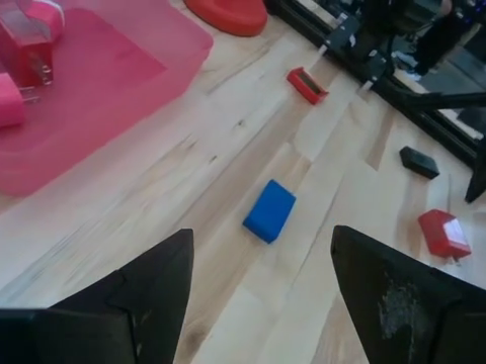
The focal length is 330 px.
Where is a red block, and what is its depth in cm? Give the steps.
Location: (444, 238)
Edge pixels: (432, 209), (452, 255)
Span in pixels = √((452 - 432)² + (255 - 209)²) = 50 px
True span ≈ 6.5 cm
Distance = focal length · true span / span in pixels = 330 · 6.5 / 50 = 42.9 cm
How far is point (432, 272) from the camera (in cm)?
7.2
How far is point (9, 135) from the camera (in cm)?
27.4
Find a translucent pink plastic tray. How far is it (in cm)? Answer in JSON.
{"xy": [132, 49], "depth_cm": 40.1}
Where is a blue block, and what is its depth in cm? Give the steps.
Location: (265, 220)
Edge pixels: (255, 202), (285, 220)
Span in pixels = √((285 - 255)² + (220 - 202)²) = 35 px
True span ≈ 3.6 cm
Distance = focal length · true span / span in pixels = 330 · 3.6 / 35 = 33.9 cm
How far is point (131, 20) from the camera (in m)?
0.40
